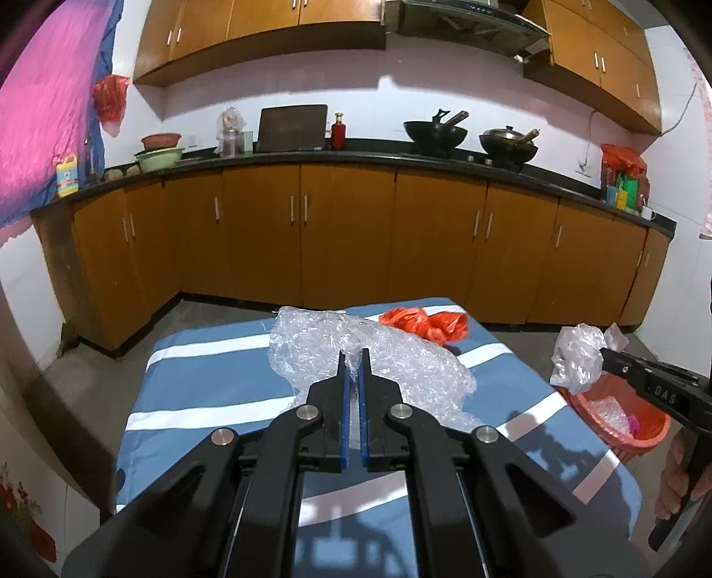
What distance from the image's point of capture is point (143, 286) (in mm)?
1043

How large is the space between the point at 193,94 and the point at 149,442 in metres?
2.10

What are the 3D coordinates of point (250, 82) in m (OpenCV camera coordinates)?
(-0.668, -1.314, 1.285)

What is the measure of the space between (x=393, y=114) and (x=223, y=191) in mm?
1016

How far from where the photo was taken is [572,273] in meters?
1.06

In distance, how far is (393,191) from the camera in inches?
40.13

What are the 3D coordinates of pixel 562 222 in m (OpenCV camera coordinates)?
(0.940, -0.306, 0.963)

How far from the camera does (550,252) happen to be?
40.80 inches

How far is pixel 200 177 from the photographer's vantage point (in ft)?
3.45

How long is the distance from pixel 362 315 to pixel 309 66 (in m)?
1.60

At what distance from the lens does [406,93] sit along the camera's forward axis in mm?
1264

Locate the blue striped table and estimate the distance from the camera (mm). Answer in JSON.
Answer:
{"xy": [200, 391], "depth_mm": 292}

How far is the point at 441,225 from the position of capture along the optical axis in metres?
1.06

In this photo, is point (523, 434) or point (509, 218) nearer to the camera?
point (523, 434)

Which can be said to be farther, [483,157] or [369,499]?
[483,157]

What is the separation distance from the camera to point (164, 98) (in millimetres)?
1309

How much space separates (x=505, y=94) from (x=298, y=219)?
1.46m
